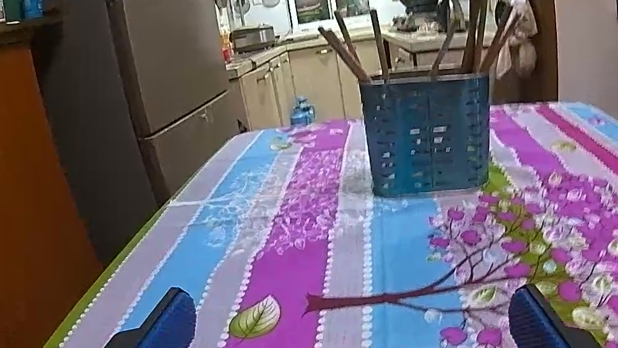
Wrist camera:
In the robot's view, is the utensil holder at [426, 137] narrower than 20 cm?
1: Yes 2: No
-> 1: Yes
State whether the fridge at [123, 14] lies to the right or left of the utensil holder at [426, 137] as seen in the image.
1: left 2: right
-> 1: left
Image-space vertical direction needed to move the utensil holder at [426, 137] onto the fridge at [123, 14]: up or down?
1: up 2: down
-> 1: up
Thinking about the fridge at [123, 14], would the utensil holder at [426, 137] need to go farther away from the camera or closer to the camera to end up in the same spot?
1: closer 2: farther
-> 2: farther
